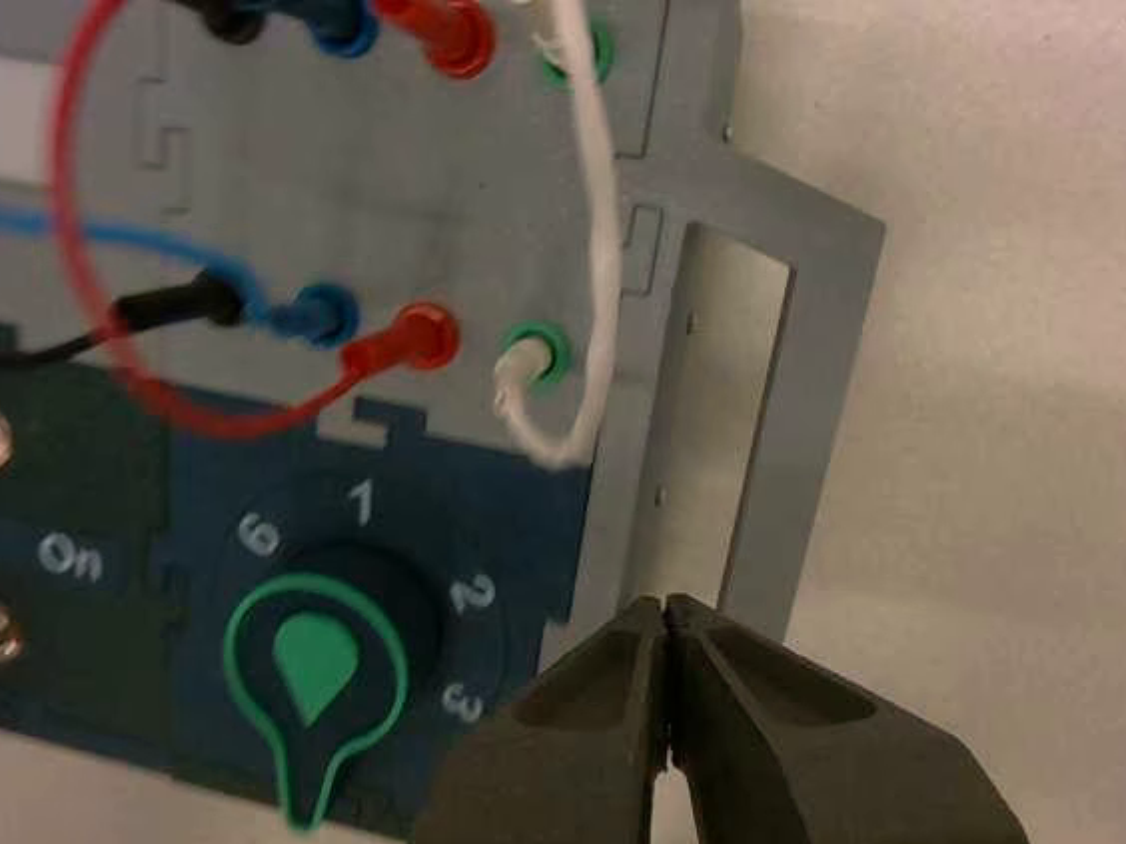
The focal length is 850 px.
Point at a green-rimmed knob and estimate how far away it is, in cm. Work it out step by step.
Position in the image: (332, 637)
Edge pixels: (262, 735), (396, 560)
Size in pixels = √((396 − 262)² + (735 − 560)²) = 220 px
Physical size ≈ 4.9 cm
Distance = focal length × physical size ÷ size in pixels = 850 × 4.9 ÷ 220 = 18.9 cm
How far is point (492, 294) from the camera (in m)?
0.174
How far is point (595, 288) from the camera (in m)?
0.170
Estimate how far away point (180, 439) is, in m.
0.195
